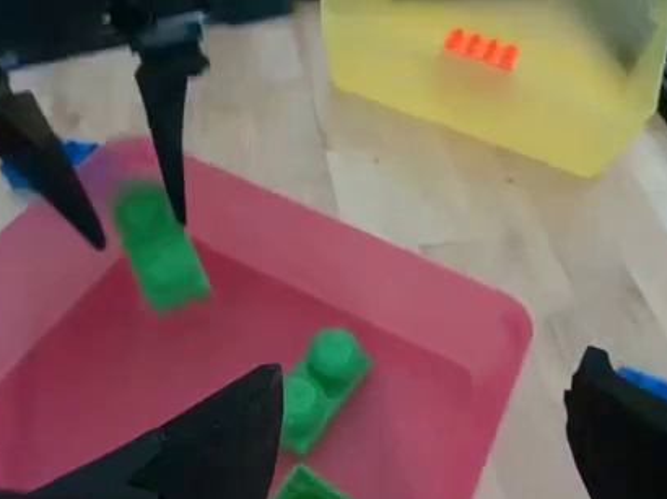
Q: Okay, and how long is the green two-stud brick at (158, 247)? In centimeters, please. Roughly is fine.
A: 7 cm
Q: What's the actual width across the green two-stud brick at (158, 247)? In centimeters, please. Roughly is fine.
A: 3 cm
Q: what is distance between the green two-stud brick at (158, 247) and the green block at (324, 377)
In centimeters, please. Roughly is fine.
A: 11 cm
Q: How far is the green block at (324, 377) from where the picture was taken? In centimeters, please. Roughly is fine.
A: 26 cm
